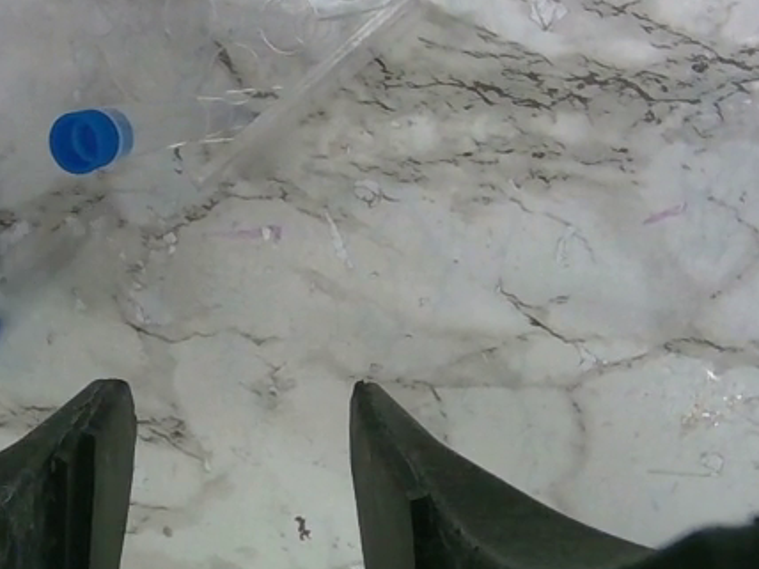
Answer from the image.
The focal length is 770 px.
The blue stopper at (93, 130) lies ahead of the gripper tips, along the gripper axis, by 4.7 cm.
